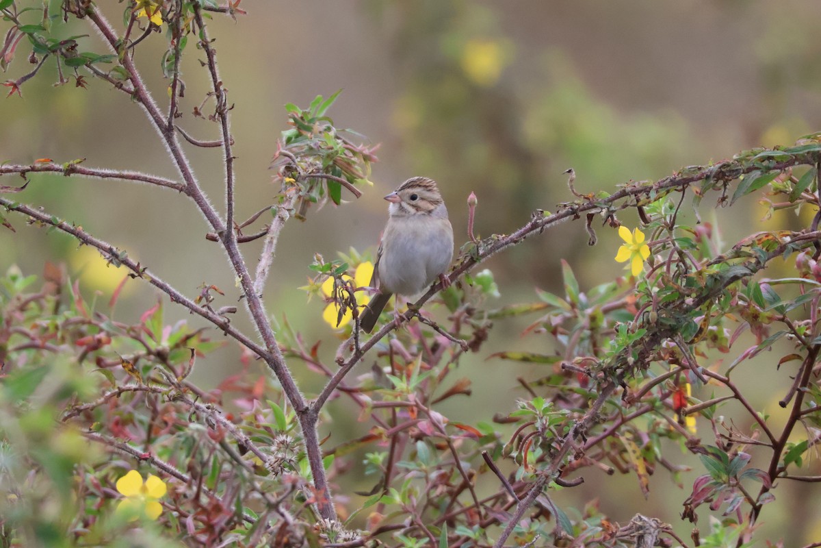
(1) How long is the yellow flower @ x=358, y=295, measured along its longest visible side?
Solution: Around 0.047 m
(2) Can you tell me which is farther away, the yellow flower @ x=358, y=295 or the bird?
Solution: The bird
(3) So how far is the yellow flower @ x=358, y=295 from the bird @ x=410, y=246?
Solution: Around 0.165 m
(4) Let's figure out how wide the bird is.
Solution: Around 0.056 m
